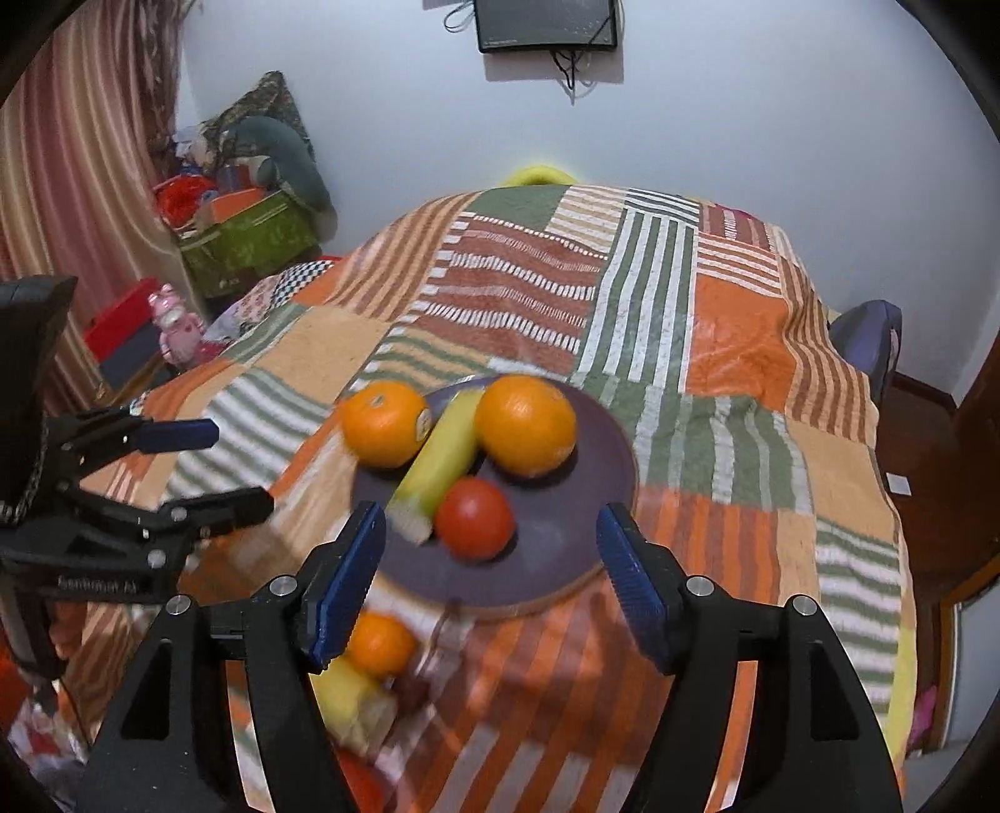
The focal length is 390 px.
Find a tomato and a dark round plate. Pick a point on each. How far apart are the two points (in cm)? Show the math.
Tomato: at (475, 518), depth ≈ 20.3 cm
Dark round plate: at (563, 551), depth ≈ 21.3 cm
Gap in the image plane ≈ 5.6 cm
Depth gap = 21.3 - 20.3 = 1.0 cm
Total distance = sqrt(gap in the image plane^2 + depth gap^2) = sqrt(5.6^2 + 1.0^2) = 5.7 cm
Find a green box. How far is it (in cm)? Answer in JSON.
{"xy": [250, 241], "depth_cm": 112.6}
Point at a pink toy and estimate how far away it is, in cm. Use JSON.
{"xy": [179, 329], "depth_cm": 70.7}
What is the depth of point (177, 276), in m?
1.156
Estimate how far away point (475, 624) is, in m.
0.189
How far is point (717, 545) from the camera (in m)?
0.202
